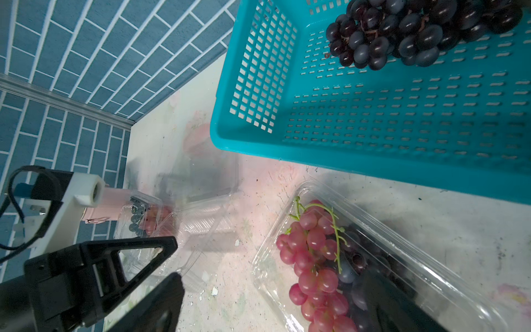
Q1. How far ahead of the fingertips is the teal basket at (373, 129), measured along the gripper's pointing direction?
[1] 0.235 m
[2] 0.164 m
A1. [2] 0.164 m

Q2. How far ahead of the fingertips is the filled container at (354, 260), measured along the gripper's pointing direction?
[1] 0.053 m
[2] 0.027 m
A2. [1] 0.053 m

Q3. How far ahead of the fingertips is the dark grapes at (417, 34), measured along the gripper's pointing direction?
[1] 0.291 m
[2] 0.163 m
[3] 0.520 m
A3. [2] 0.163 m

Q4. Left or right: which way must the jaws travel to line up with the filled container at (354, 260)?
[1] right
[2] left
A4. [1] right

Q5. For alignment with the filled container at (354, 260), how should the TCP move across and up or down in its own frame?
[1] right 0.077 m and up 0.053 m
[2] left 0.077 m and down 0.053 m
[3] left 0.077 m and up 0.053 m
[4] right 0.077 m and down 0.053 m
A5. [4] right 0.077 m and down 0.053 m

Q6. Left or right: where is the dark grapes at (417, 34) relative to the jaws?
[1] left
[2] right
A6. [2] right

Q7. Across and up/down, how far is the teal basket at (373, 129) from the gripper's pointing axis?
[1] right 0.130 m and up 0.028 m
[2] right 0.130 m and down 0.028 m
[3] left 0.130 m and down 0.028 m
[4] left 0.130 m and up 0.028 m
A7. [1] right 0.130 m and up 0.028 m

